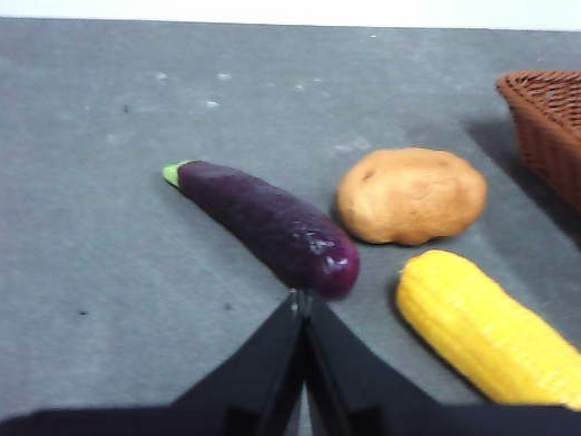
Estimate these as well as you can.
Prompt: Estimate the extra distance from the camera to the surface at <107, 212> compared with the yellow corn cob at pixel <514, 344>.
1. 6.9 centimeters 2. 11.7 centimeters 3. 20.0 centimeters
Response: 2

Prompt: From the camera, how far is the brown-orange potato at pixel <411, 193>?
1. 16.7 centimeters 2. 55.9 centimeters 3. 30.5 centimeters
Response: 3

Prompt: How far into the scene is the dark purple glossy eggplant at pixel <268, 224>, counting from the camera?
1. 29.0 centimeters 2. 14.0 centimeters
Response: 1

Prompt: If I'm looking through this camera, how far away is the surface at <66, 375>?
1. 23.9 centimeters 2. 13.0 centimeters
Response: 1

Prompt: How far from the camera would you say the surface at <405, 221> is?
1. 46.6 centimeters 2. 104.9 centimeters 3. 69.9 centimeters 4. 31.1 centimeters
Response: 4

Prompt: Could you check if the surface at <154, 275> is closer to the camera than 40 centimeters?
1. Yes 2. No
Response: 1

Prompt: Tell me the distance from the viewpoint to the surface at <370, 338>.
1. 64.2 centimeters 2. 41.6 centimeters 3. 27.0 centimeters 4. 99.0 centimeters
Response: 3

